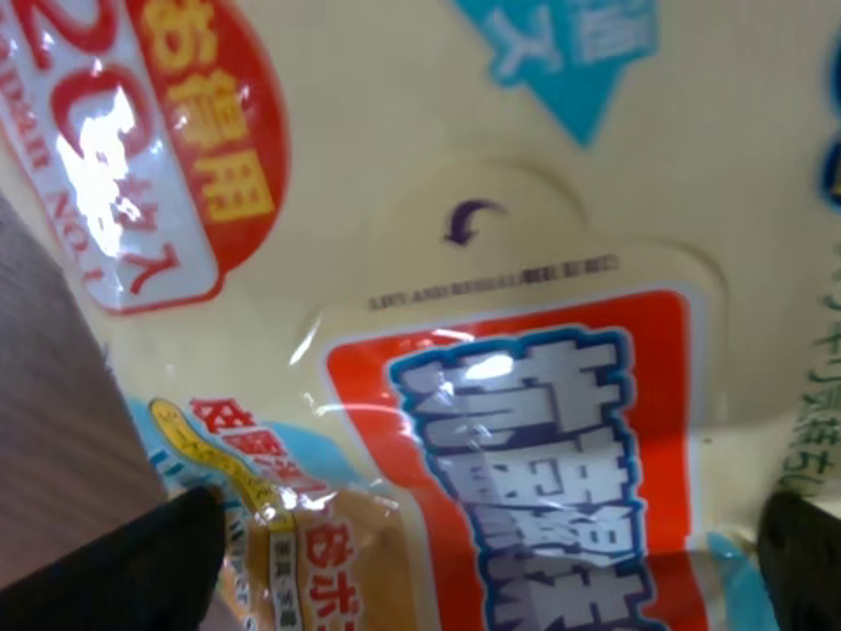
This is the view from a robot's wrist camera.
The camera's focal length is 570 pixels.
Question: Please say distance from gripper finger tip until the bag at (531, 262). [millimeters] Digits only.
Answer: 49

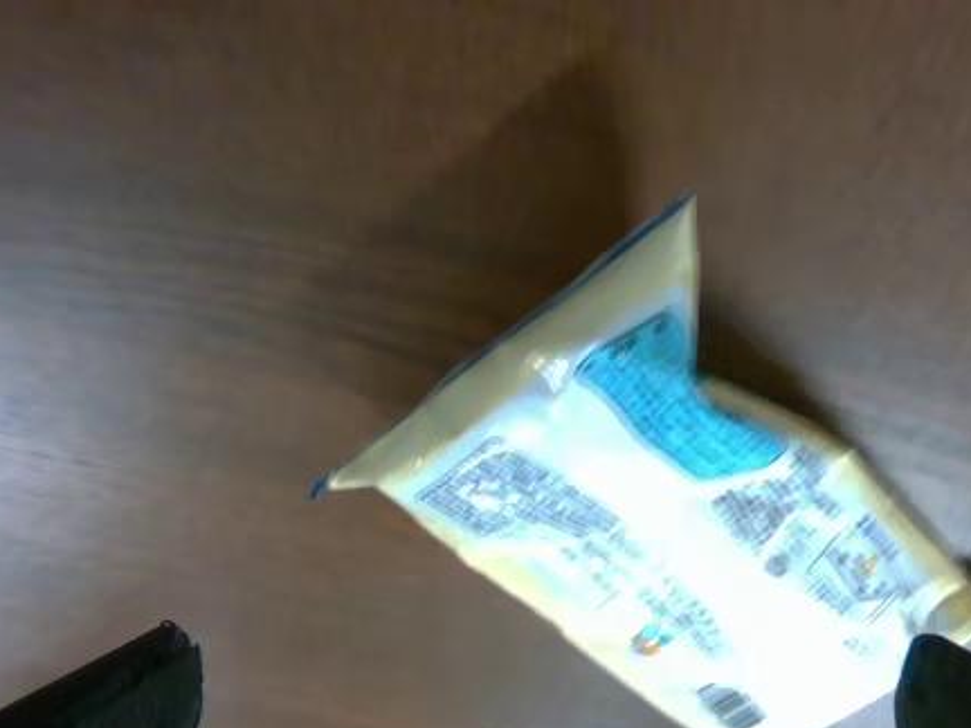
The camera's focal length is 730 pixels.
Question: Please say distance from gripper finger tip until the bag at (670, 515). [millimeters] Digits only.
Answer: 133

